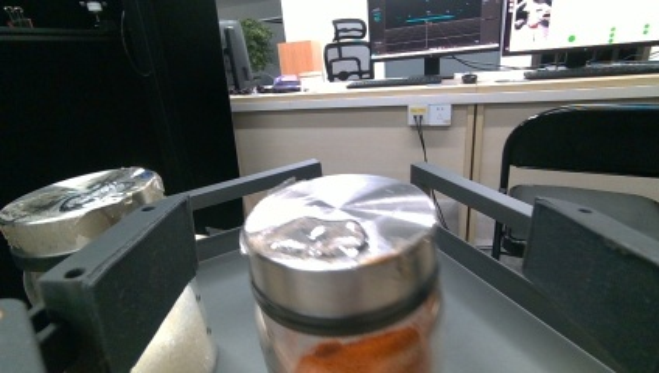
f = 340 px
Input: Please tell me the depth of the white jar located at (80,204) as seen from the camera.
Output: 15.4cm.
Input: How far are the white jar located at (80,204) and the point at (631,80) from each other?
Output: 165.6cm.
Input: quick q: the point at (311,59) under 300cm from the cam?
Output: No.
